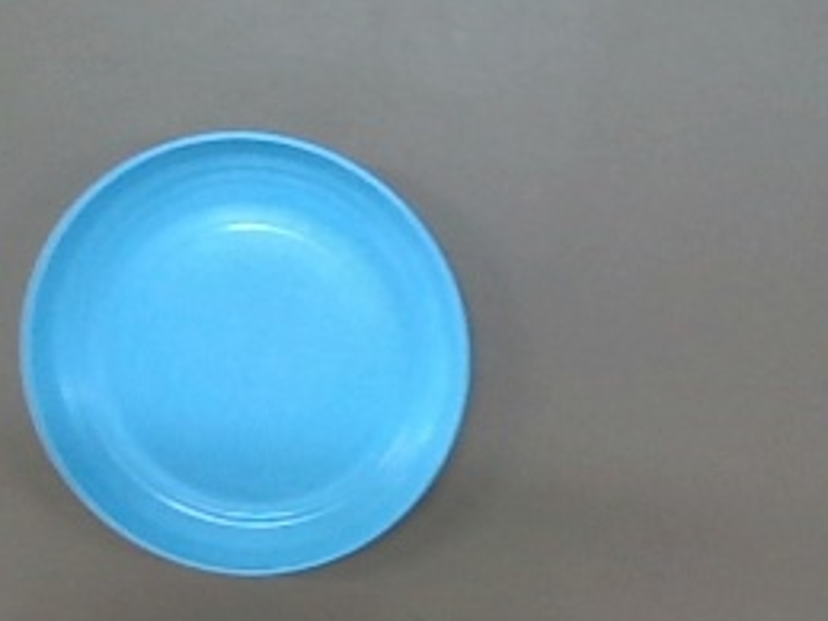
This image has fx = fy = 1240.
the blue plate at column 244, row 350, width
Answer in centimeters. Say it as you would aloud.
Twenty centimetres

Report the depth value at the blue plate at column 244, row 350. Answer in centimeters. Say it as you would aloud.
Fifty-seven centimetres

